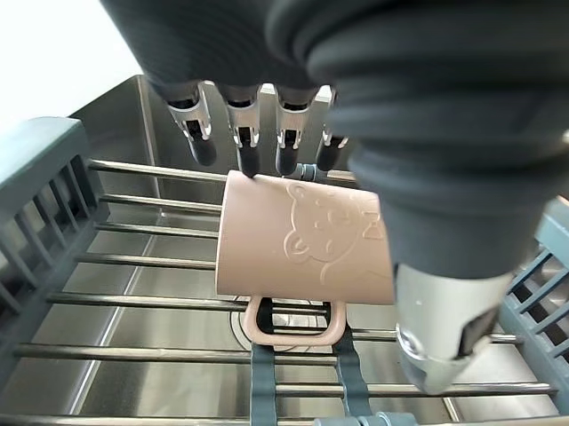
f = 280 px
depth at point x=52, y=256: 0.186 metres
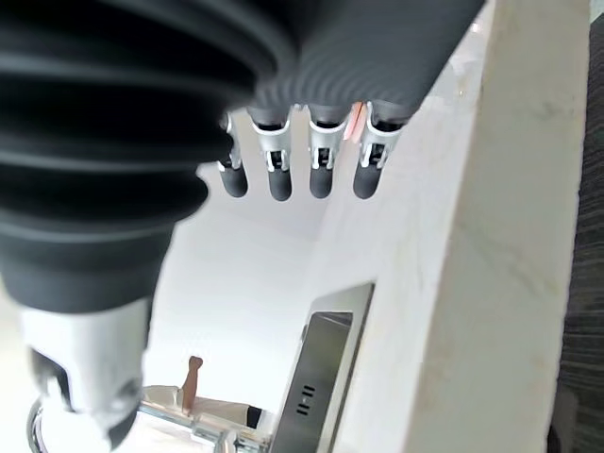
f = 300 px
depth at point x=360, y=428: 0.134 metres
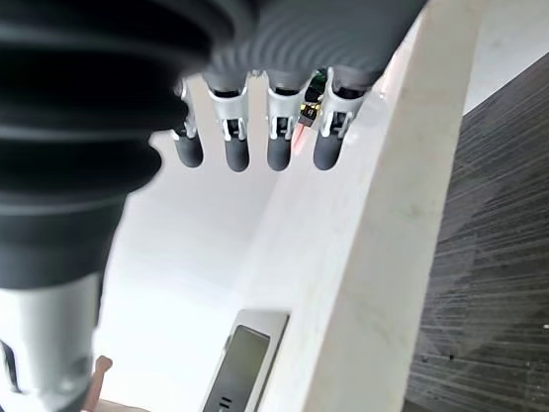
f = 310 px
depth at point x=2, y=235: 0.052 metres
